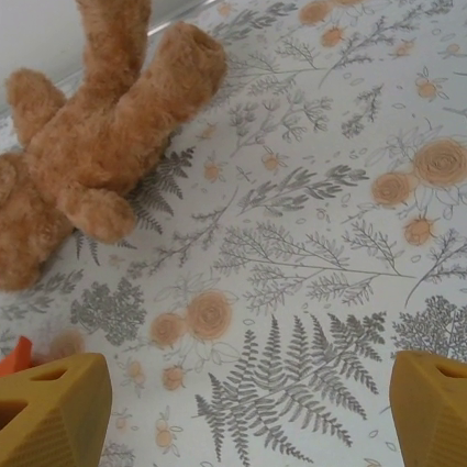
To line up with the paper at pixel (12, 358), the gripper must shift left.
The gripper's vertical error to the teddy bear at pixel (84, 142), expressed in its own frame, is 3.3 centimetres down.
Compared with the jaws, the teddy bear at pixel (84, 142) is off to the left.
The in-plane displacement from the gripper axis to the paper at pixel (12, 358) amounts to 20.7 centimetres left and 20.5 centimetres down.
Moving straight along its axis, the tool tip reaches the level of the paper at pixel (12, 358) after 21.4 centimetres.
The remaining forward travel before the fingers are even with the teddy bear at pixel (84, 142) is 28.9 centimetres.
